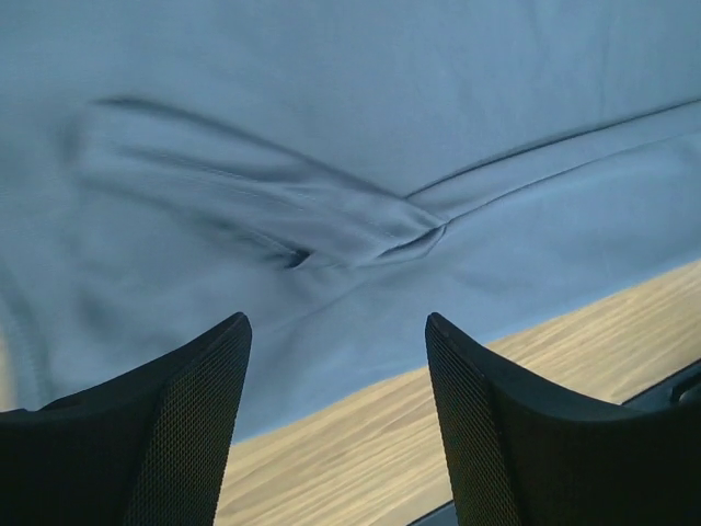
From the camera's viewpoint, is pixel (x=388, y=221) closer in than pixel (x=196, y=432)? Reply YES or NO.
NO
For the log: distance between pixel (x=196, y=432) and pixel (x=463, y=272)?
roughly 18.5 cm
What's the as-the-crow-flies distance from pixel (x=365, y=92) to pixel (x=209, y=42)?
About 6.7 cm, straight-line.
